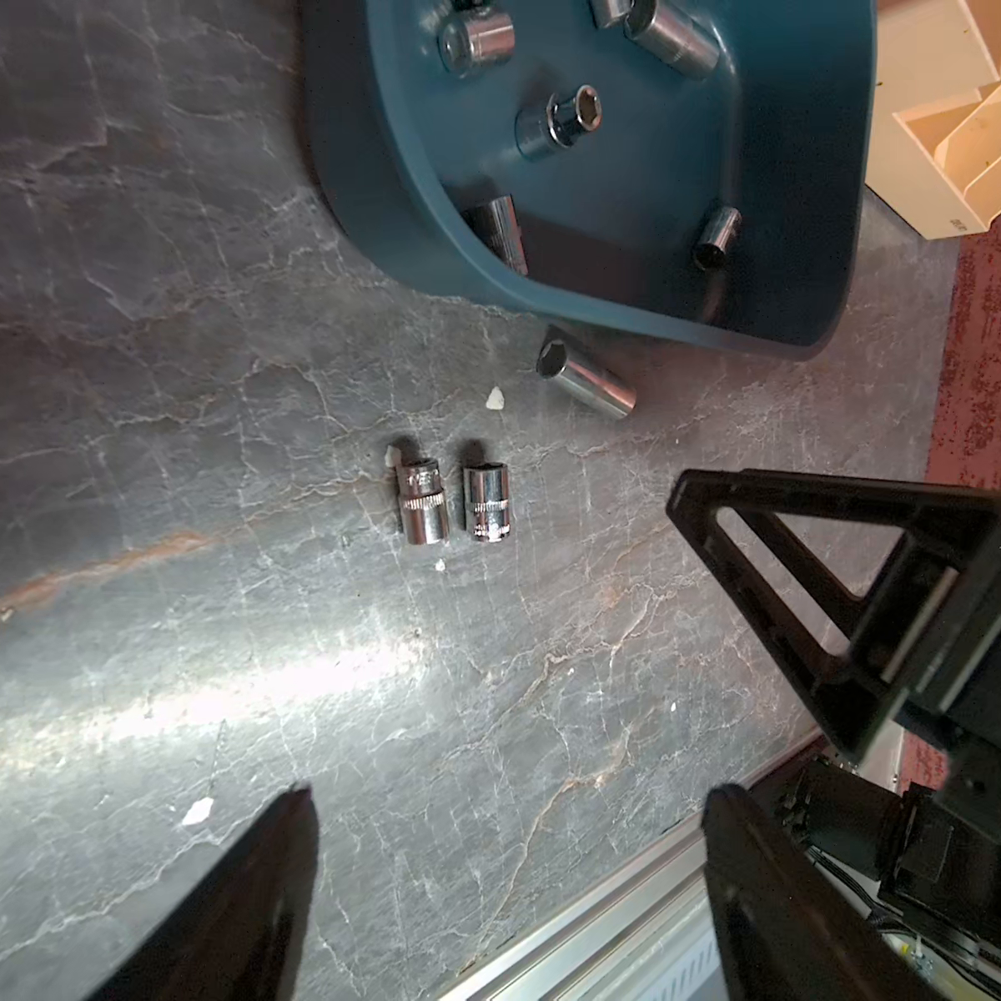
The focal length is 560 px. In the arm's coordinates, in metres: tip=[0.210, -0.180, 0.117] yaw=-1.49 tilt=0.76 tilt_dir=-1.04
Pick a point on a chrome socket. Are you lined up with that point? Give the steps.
Chrome socket: at (552, 123)
Going straight down, the gripper lands at: (283, 624)
Error right in the image ≈ 0.094 m
Error up in the image ≈ 0.152 m
Image right, in the arm's axes = (cos(yaw), sin(yaw)) = (cos(-1.49), sin(-1.49)) = (0.081, -0.997)
Image up, in the arm's axes = (-sin(yaw), cos(yaw)) = (0.997, 0.081)
Move = error right · image right + error up · image up = 0.094 · (0.081, -0.997) + 0.152 · (0.997, 0.081) = (0.159, -0.081) m
Target = tip + move = (0.210, -0.180) + (0.159, -0.081) = (0.369, -0.261) m
Distance to move = √(0.159² + (-0.081)²) = 0.178 m
Lined up (within 0.02 m)? 0.178 ≥ 0.02, so no
